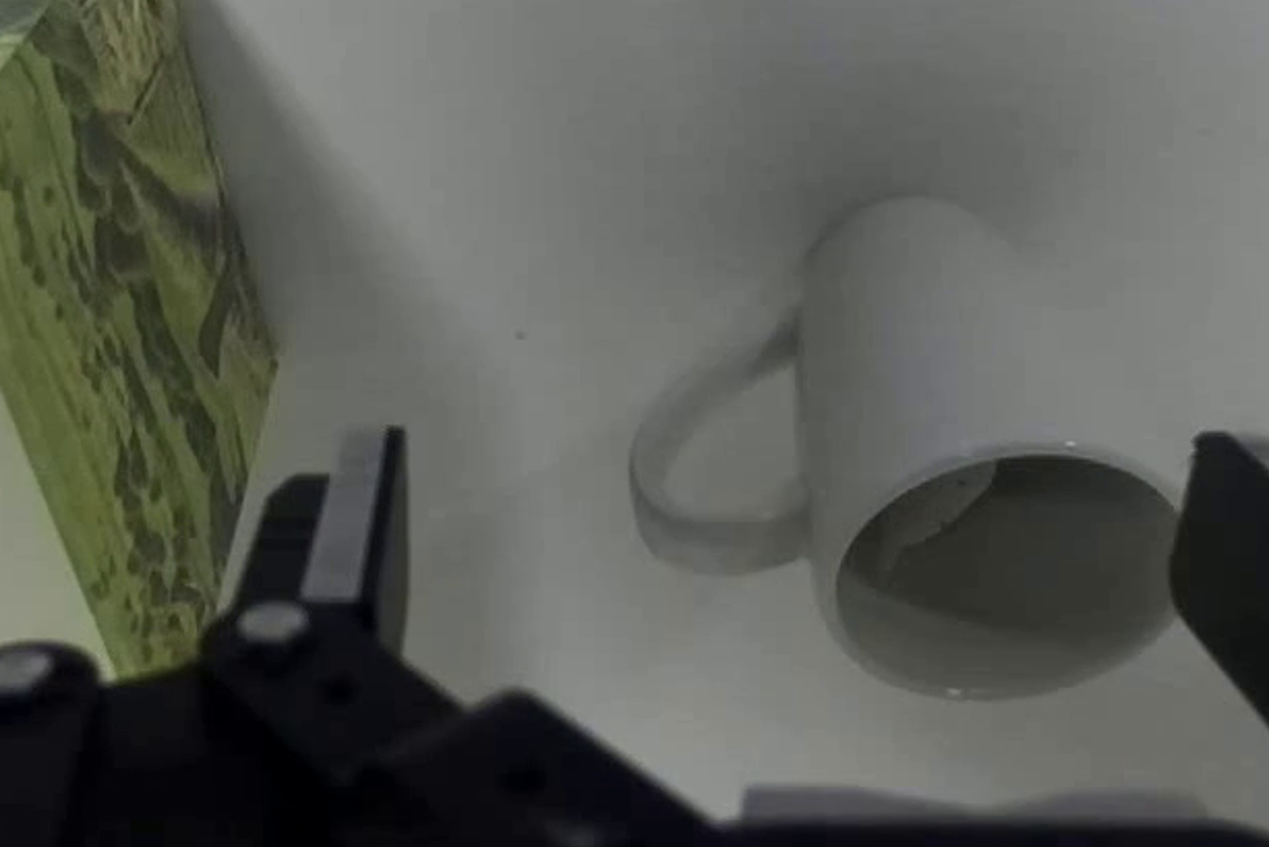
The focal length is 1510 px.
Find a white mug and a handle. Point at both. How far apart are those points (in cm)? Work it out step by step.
White mug: pixel (984, 506), depth ~ 31.7 cm
Handle: pixel (706, 541), depth ~ 28.8 cm
Difference across the image ~ 6.1 cm
Depth difference = 31.7 - 28.8 = 2.9 cm
Total distance = sqrt(difference across the image**2 + depth difference**2) = sqrt(6.1**2 + 2.9**2) = 6.8 cm
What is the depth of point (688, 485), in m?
0.330
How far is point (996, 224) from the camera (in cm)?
35.4
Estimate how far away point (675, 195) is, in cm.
35.2
